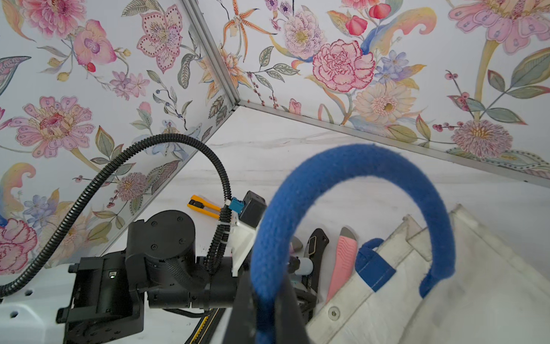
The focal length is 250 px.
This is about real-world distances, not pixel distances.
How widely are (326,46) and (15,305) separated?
62.7 centimetres

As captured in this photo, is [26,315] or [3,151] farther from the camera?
[3,151]

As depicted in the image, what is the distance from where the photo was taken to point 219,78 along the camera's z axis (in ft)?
2.801

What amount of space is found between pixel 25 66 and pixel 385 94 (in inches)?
30.62

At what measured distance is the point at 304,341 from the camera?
0.071m

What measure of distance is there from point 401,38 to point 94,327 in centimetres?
60.3

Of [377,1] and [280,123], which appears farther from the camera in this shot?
[280,123]

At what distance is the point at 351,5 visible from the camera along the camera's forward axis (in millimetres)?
474

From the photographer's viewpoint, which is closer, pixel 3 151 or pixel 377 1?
pixel 377 1

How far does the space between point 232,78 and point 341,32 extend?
44.4 cm

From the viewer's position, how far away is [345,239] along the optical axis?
1.603 feet

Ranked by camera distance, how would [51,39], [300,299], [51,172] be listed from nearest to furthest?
[300,299], [51,39], [51,172]

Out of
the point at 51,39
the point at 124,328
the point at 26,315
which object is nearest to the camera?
the point at 26,315

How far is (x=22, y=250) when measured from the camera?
1.944ft

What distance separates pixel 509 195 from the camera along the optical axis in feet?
1.557

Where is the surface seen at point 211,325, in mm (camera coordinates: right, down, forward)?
(-116, 257, 477)

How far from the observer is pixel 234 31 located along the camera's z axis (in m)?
0.696

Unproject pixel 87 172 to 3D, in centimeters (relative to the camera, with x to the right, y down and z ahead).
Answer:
(-49.9, -0.1, 64.2)

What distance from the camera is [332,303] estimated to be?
0.886 ft

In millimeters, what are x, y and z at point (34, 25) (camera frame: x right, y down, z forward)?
(-498, -282, 467)

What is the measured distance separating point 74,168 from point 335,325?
68.8cm

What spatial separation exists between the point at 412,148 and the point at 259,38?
18.65 inches

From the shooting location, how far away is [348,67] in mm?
573
